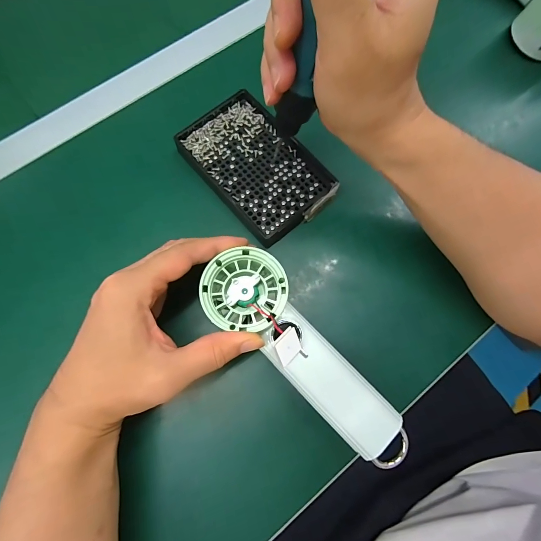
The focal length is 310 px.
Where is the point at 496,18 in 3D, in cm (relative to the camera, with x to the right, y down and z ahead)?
(26.9, -30.0, 36.3)

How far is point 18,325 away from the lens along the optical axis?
315 mm

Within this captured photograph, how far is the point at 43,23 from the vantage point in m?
0.948

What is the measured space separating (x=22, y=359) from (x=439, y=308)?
41.1cm

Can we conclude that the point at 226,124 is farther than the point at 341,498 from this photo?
No

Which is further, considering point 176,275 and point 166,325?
point 166,325

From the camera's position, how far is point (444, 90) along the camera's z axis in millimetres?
369

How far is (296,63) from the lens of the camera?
0.180 metres

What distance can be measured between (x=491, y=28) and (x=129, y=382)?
525mm

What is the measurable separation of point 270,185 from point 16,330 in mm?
296

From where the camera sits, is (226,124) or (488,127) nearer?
(226,124)

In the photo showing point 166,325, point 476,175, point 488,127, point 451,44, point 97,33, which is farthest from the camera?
point 97,33

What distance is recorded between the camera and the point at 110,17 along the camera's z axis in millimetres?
1020

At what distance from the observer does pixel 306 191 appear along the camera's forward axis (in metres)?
0.286

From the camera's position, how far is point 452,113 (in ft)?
1.204

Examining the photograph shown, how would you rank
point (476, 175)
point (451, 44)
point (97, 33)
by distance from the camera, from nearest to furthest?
point (476, 175) < point (451, 44) < point (97, 33)

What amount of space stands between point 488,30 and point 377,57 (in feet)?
1.168

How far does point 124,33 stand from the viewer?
3.533ft

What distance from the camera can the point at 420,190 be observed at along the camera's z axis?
204mm

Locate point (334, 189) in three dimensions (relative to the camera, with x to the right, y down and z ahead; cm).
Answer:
(5.8, -7.4, 27.9)

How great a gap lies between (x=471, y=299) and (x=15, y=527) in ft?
1.157

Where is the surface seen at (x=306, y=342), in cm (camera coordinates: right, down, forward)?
(2.7, 5.3, 22.3)

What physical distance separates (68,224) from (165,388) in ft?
0.875
